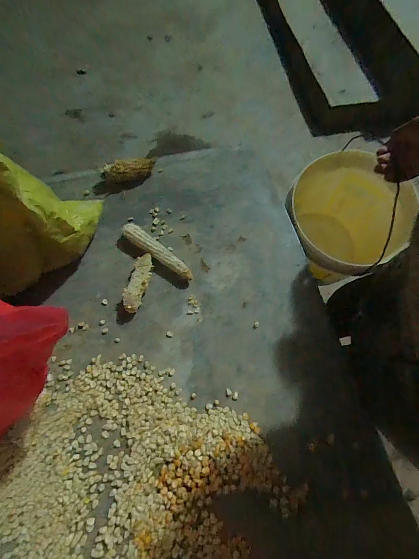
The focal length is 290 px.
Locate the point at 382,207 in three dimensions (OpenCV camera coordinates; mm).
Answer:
(434, -181, 718)

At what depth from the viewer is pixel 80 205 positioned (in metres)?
0.556

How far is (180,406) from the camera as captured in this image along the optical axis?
17.78 inches

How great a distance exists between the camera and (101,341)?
502 mm

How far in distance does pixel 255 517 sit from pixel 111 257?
49.1cm

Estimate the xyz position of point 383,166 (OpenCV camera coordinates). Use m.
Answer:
(0.279, -0.181, 0.457)

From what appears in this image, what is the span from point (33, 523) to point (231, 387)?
1.107 feet

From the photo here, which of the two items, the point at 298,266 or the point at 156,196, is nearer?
the point at 298,266

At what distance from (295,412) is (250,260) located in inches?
10.72

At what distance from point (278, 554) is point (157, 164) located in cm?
71.3

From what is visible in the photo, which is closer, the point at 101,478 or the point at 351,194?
the point at 101,478

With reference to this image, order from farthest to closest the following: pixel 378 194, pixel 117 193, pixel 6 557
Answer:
pixel 378 194, pixel 117 193, pixel 6 557

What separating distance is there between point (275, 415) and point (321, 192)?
0.558 metres

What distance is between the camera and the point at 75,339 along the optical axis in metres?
0.505

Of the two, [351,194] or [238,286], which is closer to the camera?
[238,286]

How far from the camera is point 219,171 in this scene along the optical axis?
63.9 centimetres

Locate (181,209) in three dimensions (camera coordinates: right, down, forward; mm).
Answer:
(-60, -149, 611)

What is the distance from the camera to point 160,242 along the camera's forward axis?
0.563m

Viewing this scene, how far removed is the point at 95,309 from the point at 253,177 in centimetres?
43.5

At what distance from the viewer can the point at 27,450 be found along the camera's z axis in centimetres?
43.9

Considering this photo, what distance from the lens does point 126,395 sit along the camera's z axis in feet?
1.513

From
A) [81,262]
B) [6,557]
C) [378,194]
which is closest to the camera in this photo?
[6,557]

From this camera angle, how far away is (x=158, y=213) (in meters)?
0.604
